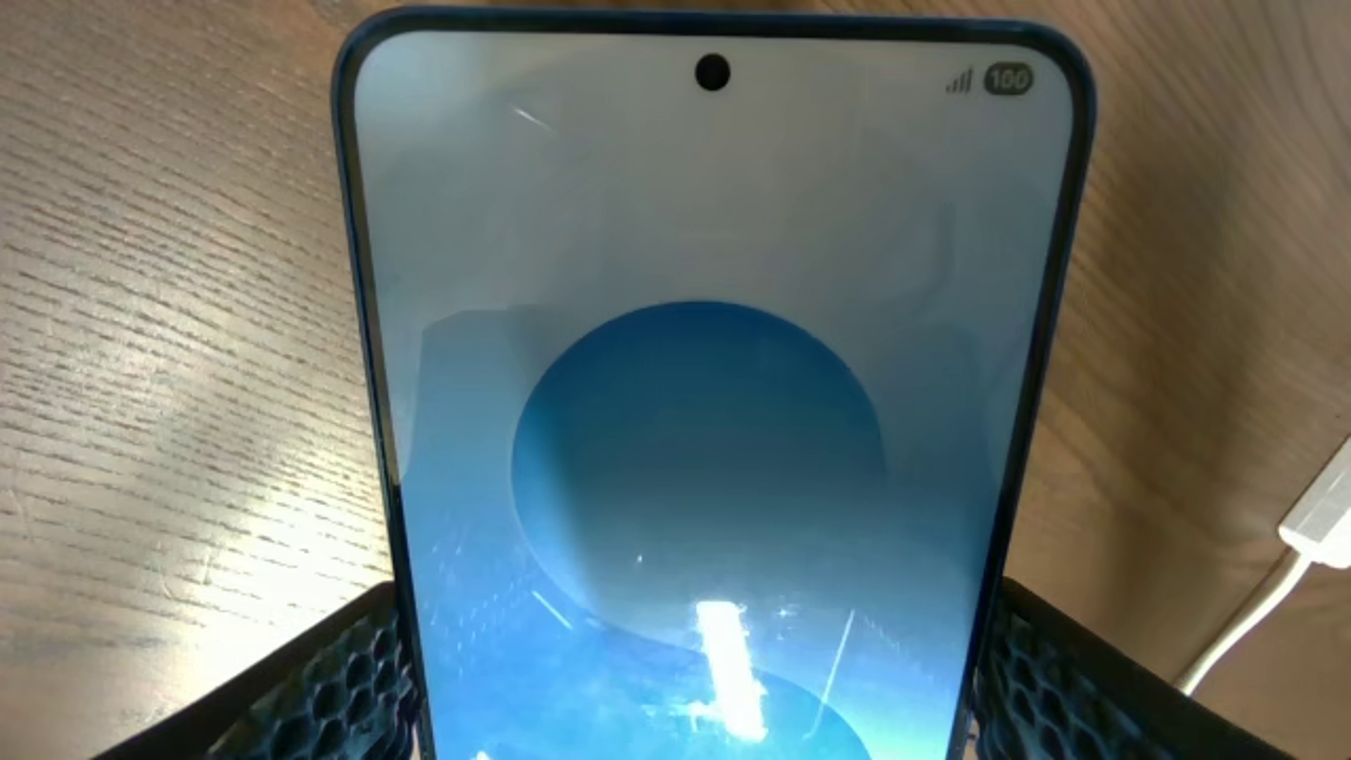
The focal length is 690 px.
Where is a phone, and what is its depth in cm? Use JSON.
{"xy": [710, 220], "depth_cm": 7.1}
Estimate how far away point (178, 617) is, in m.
0.22
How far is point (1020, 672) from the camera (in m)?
0.07
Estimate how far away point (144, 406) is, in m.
0.19
